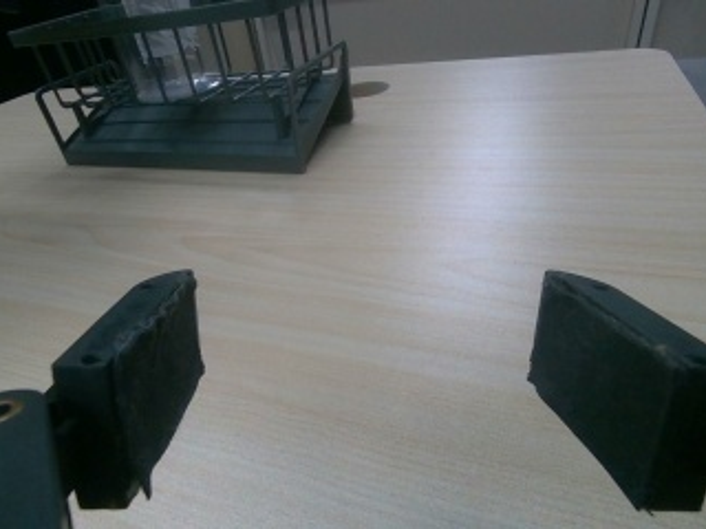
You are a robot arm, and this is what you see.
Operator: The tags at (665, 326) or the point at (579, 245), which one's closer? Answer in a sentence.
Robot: The camera can't see the tags from here.
